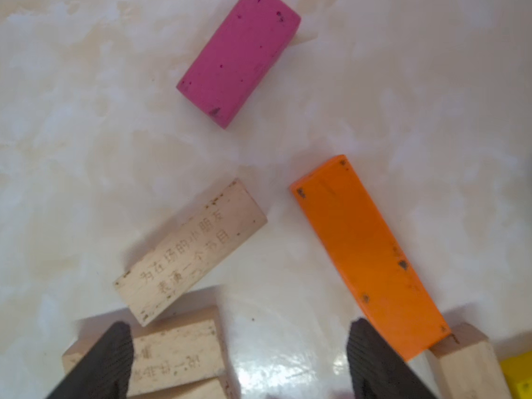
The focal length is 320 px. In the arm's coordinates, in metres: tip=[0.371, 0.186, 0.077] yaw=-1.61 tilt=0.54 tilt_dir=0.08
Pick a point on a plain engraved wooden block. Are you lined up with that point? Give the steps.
Plain engraved wooden block: pixel (221, 226)
Going straight down, the gripper lands at: (245, 276)
Offset right in the picture ≈ -0.011 m
Offset up in the picture ≈ 0.026 m
Picture right, in the arm's axes = (cos(yaw), sin(yaw)) = (cos(-1.61), sin(-1.61)) = (-0.039, -0.999)
Picture up, in the arm's axes = (-sin(yaw), cos(yaw)) = (0.999, -0.039)
Move = offset right × picture right + offset up × picture up = -0.011 × (-0.039, -0.999) + 0.026 × (0.999, -0.039) = (0.026, 0.010) m
New position = tip + move = (0.371, 0.186) + (0.026, 0.010) = (0.397, 0.196) m
Distance to move = √(0.026² + 0.010²) = 0.028 m
Lined up (within 0.02 m)? 0.028 ≥ 0.02, so no
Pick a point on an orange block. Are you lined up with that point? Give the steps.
Orange block: pixel (371, 263)
Going straight down, the gripper lands at: (245, 276)
Offset right in the picture ≈ 0.058 m
Offset up in the picture ≈ 0.010 m
Picture right, in the arm's axes = (cos(yaw), sin(yaw)) = (cos(-1.61), sin(-1.61)) = (-0.039, -0.999)
Picture up, in the arm's axes = (-sin(yaw), cos(yaw)) = (0.999, -0.039)
Move = offset right × picture right + offset up × picture up = 0.058 × (-0.039, -0.999) + 0.010 × (0.999, -0.039) = (0.008, -0.058) m
New position = tip + move = (0.371, 0.186) + (0.008, -0.058) = (0.379, 0.128) m
Distance to move = √(0.008² + (-0.058)²) = 0.059 m
Lined up (within 0.02 m)? 0.059 ≥ 0.02, so no
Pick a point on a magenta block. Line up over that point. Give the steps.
Magenta block: pixel (252, 36)
Going straight down, the gripper lands at: (245, 276)
Offset right in the picture ≈ 0.004 m
Offset up in the picture ≈ 0.107 m
Picture right, in the arm's axes = (cos(yaw), sin(yaw)) = (cos(-1.61), sin(-1.61)) = (-0.039, -0.999)
Picture up, in the arm's axes = (-sin(yaw), cos(yaw)) = (0.999, -0.039)
Move = offset right × picture right + offset up × picture up = 0.004 × (-0.039, -0.999) + 0.107 × (0.999, -0.039) = (0.107, -0.008) m
New position = tip + move = (0.371, 0.186) + (0.107, -0.008) = (0.478, 0.178) m
Distance to move = √(0.107² + (-0.008)²) = 0.107 m
Lined up before the move (within 0.02 m)? 0.107 ≥ 0.02, so no
